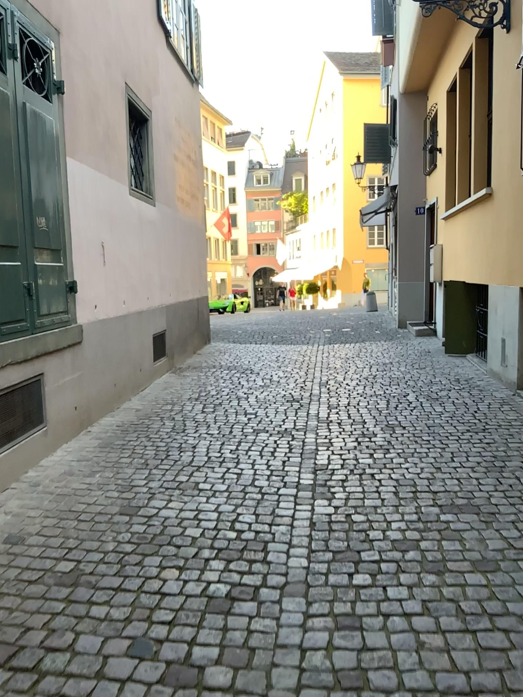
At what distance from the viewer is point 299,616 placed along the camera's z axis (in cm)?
220

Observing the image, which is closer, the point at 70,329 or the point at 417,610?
the point at 417,610

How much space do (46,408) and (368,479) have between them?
86.9 inches

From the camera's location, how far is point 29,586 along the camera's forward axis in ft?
7.94

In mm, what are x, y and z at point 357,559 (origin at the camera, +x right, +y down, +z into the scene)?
(427, 938, 2613)

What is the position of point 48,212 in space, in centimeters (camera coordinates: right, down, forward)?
(-150, -96, 409)

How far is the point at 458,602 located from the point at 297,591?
620 mm

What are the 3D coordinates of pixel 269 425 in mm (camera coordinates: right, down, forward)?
(71, 646, 4923)

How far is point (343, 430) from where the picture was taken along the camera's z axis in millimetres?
4686

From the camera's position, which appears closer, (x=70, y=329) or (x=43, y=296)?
(x=43, y=296)

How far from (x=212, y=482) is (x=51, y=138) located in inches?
107

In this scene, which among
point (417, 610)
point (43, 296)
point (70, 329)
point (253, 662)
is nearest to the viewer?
point (253, 662)

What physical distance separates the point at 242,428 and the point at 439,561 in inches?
98.8

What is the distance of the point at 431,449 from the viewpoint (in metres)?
4.08

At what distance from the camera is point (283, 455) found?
4143 millimetres

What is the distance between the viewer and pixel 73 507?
10.6ft

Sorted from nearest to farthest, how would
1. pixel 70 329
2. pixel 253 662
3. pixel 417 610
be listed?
pixel 253 662 → pixel 417 610 → pixel 70 329

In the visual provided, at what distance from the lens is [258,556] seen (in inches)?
105

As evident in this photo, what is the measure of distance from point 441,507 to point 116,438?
252 centimetres

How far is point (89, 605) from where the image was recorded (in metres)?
2.29

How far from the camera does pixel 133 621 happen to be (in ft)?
7.14

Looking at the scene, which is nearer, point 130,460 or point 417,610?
point 417,610

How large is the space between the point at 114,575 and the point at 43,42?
12.2ft
